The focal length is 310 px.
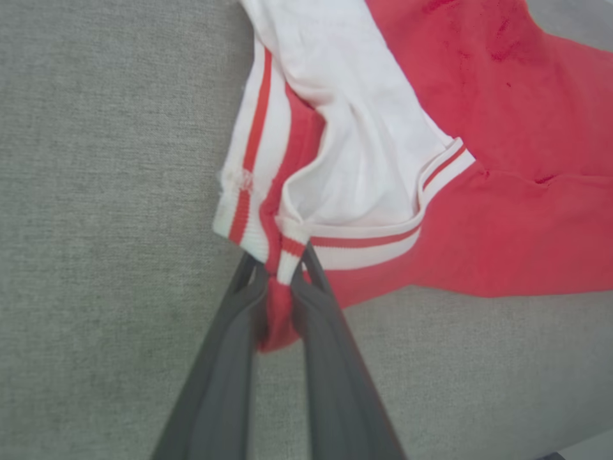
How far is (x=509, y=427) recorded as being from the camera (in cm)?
20.4

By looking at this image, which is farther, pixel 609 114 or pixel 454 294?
pixel 609 114

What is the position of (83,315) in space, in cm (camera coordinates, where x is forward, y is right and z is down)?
(12.9, -9.5, 3.6)

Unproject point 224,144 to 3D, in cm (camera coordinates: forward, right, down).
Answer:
(16.1, -4.3, -4.5)

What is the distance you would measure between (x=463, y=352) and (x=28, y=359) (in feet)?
0.724

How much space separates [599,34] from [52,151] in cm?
51.5

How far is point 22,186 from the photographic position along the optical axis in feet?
0.423

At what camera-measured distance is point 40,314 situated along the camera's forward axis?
124 mm

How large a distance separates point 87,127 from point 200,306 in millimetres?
100

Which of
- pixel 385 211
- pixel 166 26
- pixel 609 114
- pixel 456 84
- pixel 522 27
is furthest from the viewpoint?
pixel 609 114

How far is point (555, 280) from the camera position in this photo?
21.7 cm

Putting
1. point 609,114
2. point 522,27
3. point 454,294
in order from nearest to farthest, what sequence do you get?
point 454,294, point 522,27, point 609,114

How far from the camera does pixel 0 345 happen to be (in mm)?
119

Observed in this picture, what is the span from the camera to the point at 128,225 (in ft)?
0.459

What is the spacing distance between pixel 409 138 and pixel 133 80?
0.143m

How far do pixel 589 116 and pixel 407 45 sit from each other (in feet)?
0.596

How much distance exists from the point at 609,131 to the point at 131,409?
16.00 inches

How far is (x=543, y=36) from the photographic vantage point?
0.817 ft

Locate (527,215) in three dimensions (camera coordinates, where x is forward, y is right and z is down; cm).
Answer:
(20.7, 14.4, -1.0)

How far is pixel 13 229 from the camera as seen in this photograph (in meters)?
0.125

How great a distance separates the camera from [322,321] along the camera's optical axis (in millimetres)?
72

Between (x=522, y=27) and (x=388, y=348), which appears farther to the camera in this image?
(x=522, y=27)

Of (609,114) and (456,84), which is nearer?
(456,84)
